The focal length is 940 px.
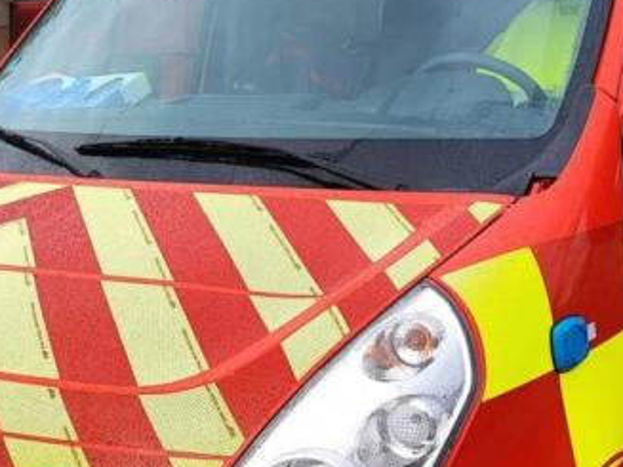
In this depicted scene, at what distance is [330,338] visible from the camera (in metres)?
1.45

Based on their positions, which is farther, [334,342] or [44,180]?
[44,180]

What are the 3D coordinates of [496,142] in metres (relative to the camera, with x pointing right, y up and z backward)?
(0.37, 0.18, -1.86)

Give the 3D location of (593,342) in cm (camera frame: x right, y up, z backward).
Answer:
(52, -20, -175)

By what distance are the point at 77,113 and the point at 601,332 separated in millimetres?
1383

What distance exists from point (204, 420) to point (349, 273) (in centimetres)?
35

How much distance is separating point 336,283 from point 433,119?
59 centimetres

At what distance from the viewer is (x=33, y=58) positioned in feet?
9.07

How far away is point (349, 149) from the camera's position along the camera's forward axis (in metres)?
1.91

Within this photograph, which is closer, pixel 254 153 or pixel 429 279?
pixel 429 279

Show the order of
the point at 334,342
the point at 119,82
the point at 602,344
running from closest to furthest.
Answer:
the point at 334,342, the point at 602,344, the point at 119,82

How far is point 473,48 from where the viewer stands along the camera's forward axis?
6.89ft

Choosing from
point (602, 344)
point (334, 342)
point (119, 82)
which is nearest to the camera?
point (334, 342)

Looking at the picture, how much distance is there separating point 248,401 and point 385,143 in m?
0.72

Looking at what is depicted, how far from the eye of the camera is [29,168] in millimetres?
2198

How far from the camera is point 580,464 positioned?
169 centimetres

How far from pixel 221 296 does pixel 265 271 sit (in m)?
0.09

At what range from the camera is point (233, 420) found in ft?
4.51

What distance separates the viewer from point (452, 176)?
1.80 meters

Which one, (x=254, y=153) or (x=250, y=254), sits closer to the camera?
(x=250, y=254)

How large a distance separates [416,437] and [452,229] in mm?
395

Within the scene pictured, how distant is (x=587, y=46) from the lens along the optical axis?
1.96 metres

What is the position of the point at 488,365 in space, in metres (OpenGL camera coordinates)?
(0.27, -0.20, -1.46)
